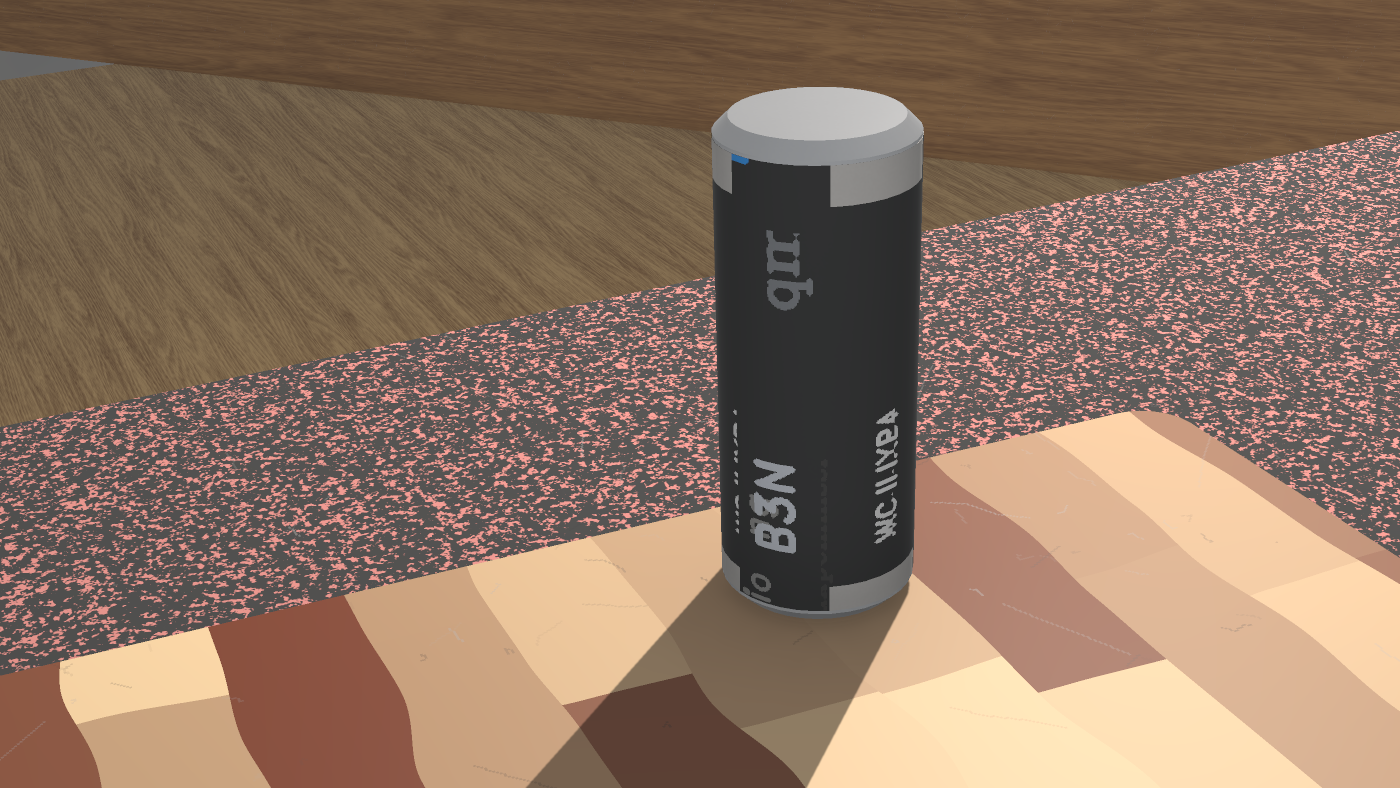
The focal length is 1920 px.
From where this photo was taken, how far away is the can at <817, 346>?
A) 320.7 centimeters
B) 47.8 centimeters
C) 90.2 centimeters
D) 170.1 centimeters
B
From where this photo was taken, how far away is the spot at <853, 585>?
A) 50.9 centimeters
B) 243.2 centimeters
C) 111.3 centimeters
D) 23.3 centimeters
A
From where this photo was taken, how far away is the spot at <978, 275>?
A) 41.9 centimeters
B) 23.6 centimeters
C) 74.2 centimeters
C
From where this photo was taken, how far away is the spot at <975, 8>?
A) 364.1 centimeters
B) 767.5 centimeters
A
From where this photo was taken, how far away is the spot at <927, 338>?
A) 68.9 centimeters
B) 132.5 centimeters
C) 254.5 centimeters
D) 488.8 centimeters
A
